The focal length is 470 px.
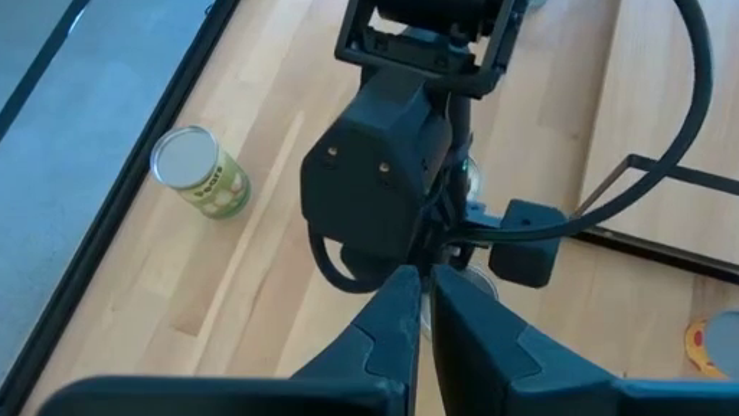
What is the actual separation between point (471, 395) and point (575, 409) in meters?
0.032

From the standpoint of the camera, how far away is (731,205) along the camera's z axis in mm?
444

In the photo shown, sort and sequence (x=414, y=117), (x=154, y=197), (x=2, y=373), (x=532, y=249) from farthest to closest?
(x=2, y=373) > (x=154, y=197) > (x=532, y=249) > (x=414, y=117)

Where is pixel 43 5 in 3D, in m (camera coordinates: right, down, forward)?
(-1.258, -0.785, 1.801)

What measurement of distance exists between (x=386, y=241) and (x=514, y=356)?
0.160 metres

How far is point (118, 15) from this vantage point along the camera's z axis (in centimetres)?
174.3

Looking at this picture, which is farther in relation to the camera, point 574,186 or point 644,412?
point 574,186

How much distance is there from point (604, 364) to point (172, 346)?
0.440m

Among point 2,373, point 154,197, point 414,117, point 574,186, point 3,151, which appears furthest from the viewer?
point 3,151

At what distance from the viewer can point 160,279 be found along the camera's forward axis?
0.520 m

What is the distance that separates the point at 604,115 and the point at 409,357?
50.3cm

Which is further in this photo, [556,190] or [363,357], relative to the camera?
[556,190]

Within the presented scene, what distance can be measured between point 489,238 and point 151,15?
6.000ft

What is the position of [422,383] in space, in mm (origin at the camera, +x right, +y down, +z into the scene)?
(53, 173, 458)

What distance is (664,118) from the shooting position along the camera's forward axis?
481 millimetres

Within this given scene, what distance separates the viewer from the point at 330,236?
23.6 cm

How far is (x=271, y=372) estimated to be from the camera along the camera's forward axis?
0.476 metres

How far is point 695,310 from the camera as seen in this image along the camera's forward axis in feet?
1.494

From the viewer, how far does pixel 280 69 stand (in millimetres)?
598

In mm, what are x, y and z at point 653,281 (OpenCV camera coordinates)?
(290, 75, 468)

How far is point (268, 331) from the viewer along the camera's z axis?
490 millimetres

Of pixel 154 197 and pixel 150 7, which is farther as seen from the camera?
pixel 150 7

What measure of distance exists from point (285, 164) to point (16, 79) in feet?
5.554
